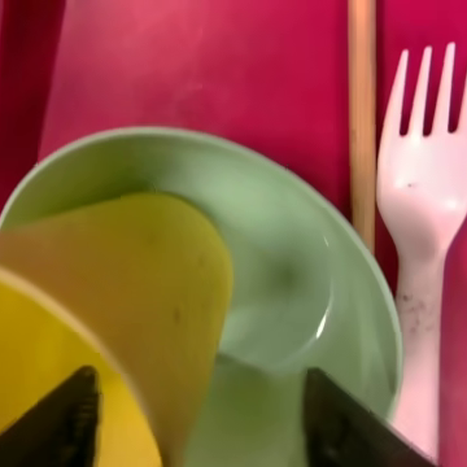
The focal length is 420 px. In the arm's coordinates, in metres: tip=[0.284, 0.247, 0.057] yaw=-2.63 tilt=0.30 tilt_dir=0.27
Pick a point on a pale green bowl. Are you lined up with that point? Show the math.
Pale green bowl: at (293, 260)
Going straight down, the gripper lands at: (198, 386)
Gap right in the picture ≈ 0.016 m
Gap up in the picture ≈ 0.007 m
Picture right, in the arm's axes = (cos(yaw), sin(yaw)) = (cos(-2.63), sin(-2.63)) = (-0.872, -0.490)
Picture up, in the arm's axes = (-sin(yaw), cos(yaw)) = (0.490, -0.872)
Move = gap right × picture right + gap up × picture up = 0.016 × (-0.872, -0.490) + 0.007 × (0.490, -0.872) = (-0.011, -0.014) m
Target = tip + move = (0.284, 0.247) + (-0.011, -0.014) = (0.273, 0.233) m
Length of the move = √((-0.011)² + (-0.014)²) = 0.018 m
Lined up (within 0.02 m)? 0.018 < 0.02, so yes
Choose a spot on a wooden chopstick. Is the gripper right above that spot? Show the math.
Wooden chopstick: at (361, 105)
Going straight down, the gripper lands at: (198, 386)
Gap right in the picture ≈ 0.031 m
Gap up in the picture ≈ 0.059 m
Picture right, in the arm's axes = (cos(yaw), sin(yaw)) = (cos(-2.63), sin(-2.63)) = (-0.872, -0.490)
Picture up, in the arm's axes = (-sin(yaw), cos(yaw)) = (0.490, -0.872)
Move = gap right × picture right + gap up × picture up = 0.031 × (-0.872, -0.490) + 0.059 × (0.490, -0.872) = (0.002, -0.067) m
Target = tip + move = (0.284, 0.247) + (0.002, -0.067) = (0.286, 0.180) m
Length of the move = √(0.002² + (-0.067)²) = 0.067 m
Lined up (within 0.02 m)? 0.067 ≥ 0.02, so no
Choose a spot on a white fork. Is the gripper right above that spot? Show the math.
White fork: at (426, 155)
Going straight down, the gripper lands at: (198, 386)
Gap right in the picture ≈ 0.050 m
Gap up in the picture ≈ 0.046 m
Picture right, in the arm's axes = (cos(yaw), sin(yaw)) = (cos(-2.63), sin(-2.63)) = (-0.872, -0.490)
Picture up, in the arm's axes = (-sin(yaw), cos(yaw)) = (0.490, -0.872)
Move = gap right × picture right + gap up × picture up = 0.050 × (-0.872, -0.490) + 0.046 × (0.490, -0.872) = (-0.021, -0.065) m
Target = tip + move = (0.284, 0.247) + (-0.021, -0.065) = (0.263, 0.182) m
Length of the move = √((-0.021)² + (-0.065)²) = 0.068 m
Lined up (within 0.02 m)? 0.068 ≥ 0.02, so no
